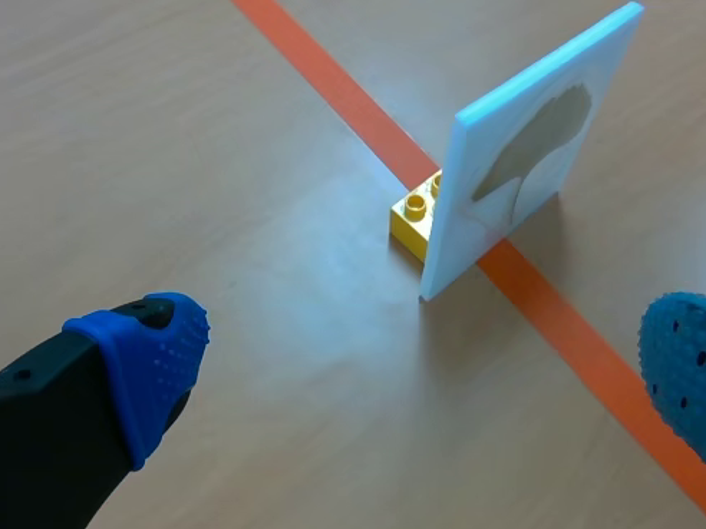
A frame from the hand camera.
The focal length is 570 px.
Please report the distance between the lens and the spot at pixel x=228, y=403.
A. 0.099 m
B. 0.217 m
B
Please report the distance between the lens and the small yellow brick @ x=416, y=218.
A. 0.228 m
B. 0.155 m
A
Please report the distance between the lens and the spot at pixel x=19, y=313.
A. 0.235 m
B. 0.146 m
A
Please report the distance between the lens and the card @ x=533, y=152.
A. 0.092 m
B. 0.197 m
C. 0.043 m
B
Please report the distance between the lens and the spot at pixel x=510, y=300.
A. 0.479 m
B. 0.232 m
B
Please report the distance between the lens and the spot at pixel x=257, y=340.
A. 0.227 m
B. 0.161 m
A
